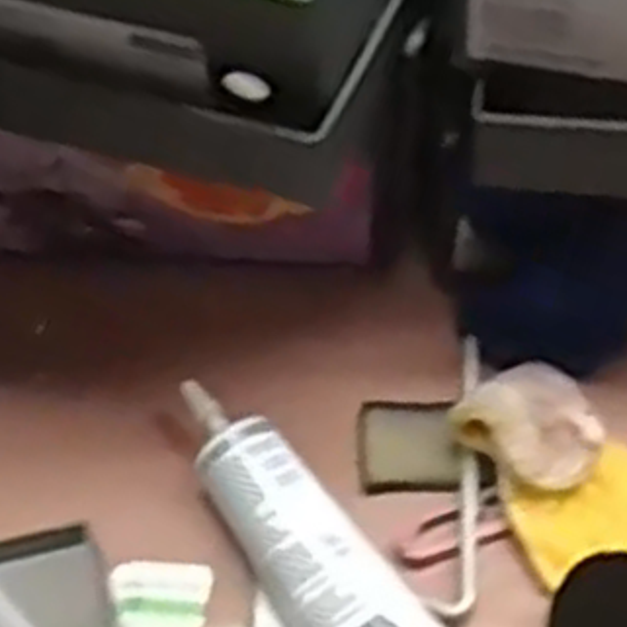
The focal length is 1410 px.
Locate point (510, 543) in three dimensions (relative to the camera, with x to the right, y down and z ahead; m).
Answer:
(0.086, 0.101, 0.613)

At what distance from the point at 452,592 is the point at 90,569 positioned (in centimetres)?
15.9

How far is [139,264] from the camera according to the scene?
0.694m

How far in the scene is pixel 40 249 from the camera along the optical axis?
688 millimetres

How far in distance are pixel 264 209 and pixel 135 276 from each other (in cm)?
7.4

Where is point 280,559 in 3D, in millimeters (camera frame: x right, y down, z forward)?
(-14, 101, 581)

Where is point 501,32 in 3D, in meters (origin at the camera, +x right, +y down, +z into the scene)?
(0.074, -0.111, 0.558)

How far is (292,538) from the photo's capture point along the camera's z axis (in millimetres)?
583

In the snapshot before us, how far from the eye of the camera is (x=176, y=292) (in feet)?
2.286

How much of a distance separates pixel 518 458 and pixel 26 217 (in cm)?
25.8

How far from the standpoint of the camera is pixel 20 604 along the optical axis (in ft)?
1.730

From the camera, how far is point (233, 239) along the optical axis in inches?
27.14

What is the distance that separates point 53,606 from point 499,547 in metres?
0.196

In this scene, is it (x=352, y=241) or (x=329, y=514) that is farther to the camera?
(x=352, y=241)

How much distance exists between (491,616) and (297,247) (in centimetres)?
20.4

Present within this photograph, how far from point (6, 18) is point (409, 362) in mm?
251

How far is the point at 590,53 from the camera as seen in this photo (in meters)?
0.553

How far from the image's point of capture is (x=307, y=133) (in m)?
0.514

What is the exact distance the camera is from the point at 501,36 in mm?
560
